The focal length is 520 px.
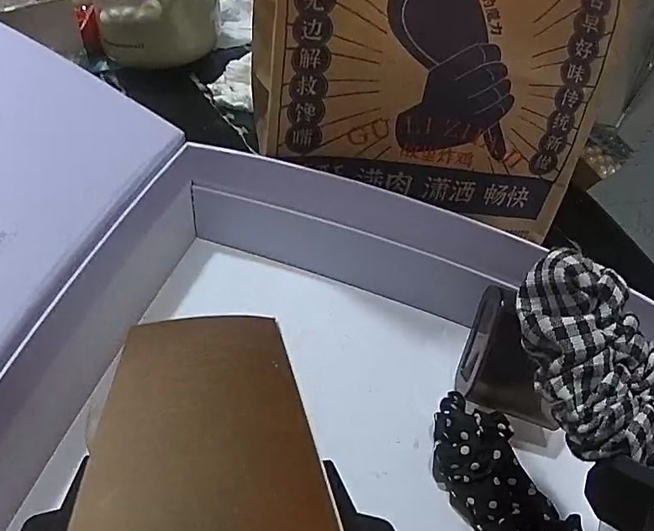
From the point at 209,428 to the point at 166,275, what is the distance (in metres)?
0.137

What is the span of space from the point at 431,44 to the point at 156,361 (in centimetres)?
15.3

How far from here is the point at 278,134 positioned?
20.4cm

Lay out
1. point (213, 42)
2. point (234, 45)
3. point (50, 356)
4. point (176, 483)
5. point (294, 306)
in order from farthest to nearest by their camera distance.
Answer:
1. point (234, 45)
2. point (213, 42)
3. point (294, 306)
4. point (50, 356)
5. point (176, 483)

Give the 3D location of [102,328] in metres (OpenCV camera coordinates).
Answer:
(-0.082, 0.022, 0.176)

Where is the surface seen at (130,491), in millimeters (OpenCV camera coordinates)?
(-32, 38, 76)

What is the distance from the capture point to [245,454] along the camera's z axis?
8.8 centimetres

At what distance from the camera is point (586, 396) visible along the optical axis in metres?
0.109

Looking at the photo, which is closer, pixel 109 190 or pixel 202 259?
pixel 109 190

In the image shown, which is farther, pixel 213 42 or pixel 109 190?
pixel 213 42

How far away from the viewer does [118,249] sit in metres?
0.176

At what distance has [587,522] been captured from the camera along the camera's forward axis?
17.3 centimetres

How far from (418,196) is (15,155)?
0.169 meters

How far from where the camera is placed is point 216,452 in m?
0.087

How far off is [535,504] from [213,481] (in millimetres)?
125

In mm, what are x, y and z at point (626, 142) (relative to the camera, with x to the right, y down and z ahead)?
(973, -412, 1417)

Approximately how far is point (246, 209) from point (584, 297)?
0.485 ft

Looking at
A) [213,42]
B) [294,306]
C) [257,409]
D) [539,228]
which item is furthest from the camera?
[213,42]

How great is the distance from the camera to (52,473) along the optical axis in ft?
0.508

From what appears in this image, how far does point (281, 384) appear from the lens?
0.112 meters

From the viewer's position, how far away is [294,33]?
17.5cm

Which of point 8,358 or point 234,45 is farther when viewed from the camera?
point 234,45

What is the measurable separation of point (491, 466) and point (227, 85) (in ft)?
0.949
